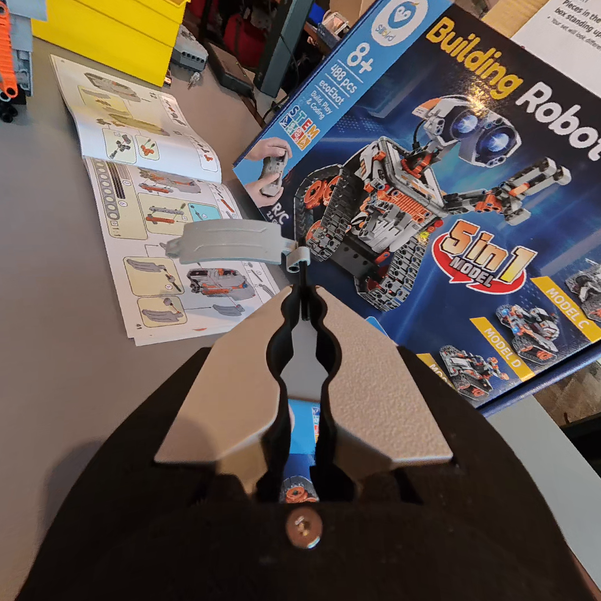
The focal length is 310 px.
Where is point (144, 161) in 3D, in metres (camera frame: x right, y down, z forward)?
(-0.145, -0.128, 0.296)

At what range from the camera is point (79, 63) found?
0.364 m

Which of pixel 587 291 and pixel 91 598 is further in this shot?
pixel 587 291

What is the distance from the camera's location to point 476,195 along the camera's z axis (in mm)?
212

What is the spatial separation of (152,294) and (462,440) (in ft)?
0.668

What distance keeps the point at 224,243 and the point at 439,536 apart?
14.2 centimetres

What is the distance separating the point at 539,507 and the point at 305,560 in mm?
44

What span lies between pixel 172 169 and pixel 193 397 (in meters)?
0.296

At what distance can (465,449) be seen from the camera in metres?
0.064

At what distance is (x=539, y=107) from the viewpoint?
0.203 meters

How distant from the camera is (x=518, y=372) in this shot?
0.608ft

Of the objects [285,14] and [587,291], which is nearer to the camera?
[587,291]

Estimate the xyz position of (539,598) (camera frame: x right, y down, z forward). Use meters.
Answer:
(0.033, 0.042, 0.040)

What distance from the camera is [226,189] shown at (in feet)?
1.095

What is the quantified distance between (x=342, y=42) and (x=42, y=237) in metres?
0.295

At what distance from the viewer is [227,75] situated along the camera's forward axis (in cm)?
54.1

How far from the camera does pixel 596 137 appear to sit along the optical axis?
185 mm

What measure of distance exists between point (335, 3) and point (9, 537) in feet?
9.827

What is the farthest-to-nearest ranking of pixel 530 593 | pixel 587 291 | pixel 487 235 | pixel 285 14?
pixel 285 14
pixel 487 235
pixel 587 291
pixel 530 593

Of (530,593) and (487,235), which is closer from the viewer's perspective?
(530,593)

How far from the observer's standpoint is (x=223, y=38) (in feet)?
11.064

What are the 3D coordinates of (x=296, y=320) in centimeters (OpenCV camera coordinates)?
(-0.2, 0.9, 12.6)

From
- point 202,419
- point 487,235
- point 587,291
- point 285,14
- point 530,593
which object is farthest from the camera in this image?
point 285,14
